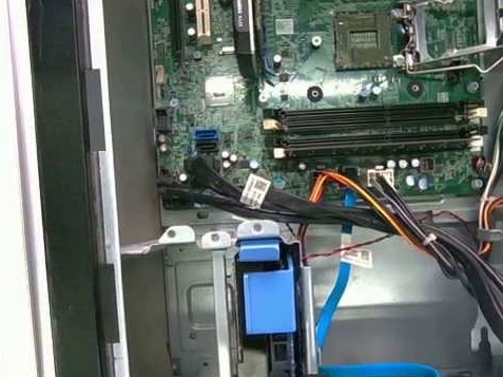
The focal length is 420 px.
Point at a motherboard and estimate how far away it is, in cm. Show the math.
Location: (284, 81)
Edges: (154, 86), (481, 86)
Apparent size = 481 - 154 = 327 px
Actual size ~ 24.4 cm
Depth = focal length * actual size / apparent size = 420 * 24.4 / 327 = 31.3 cm
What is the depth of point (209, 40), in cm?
30.2
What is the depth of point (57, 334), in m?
0.16
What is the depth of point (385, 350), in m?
0.34
